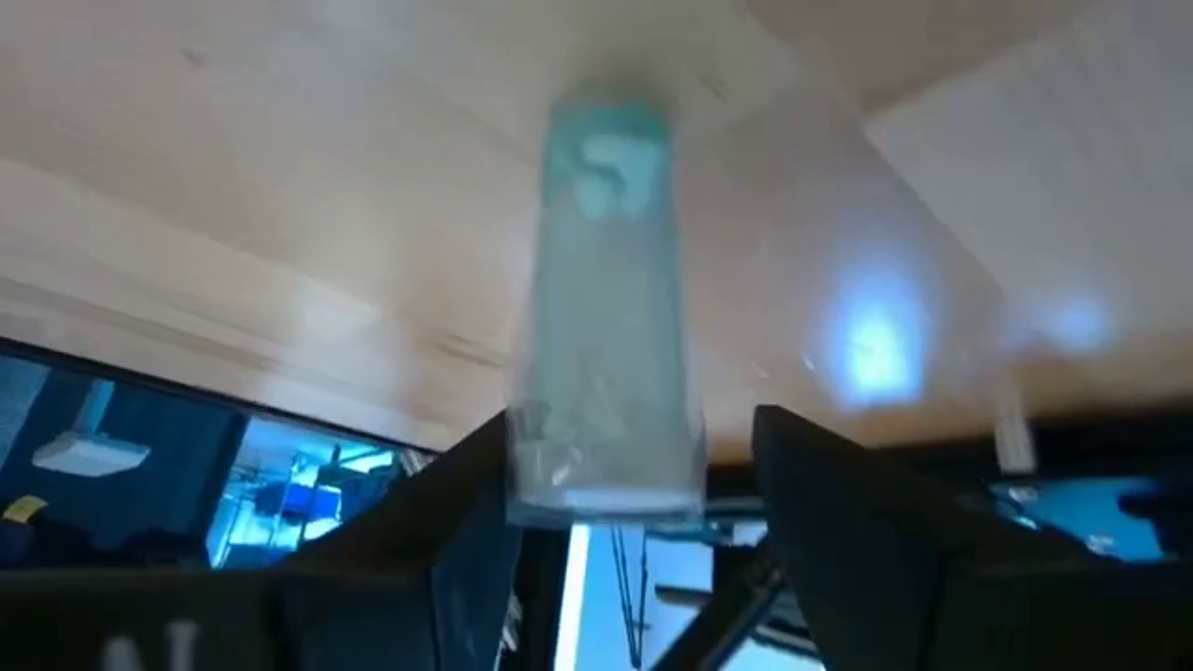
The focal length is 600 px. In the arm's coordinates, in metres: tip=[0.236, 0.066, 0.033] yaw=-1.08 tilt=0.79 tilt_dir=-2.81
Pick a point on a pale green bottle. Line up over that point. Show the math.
Pale green bottle: pixel (606, 297)
Going straight down, the gripper lands at: (676, 221)
Error right in the image ≈ -0.011 m
Error up in the image ≈ 0.024 m, after correcting for the viewing angle (in raw pixels, the point is below the landing spot)
Image right, in the arm's axes = (cos(yaw), sin(yaw)) = (cos(-1.08), sin(-1.08)) = (0.471, -0.882)
Image up, in the arm's axes = (-sin(yaw), cos(yaw)) = (0.882, 0.471)
Move = error right × image right + error up × image up = -0.011 × (0.471, -0.882) + 0.024 × (0.882, 0.471) = (0.016, 0.021) m
Target = tip + move = (0.236, 0.066) + (0.016, 0.021) = (0.252, 0.087) m
Length of the move = √(0.016² + 0.021²) = 0.026 m
Lined up before moving (within 0.02 m)? 0.026 ≥ 0.02, so no
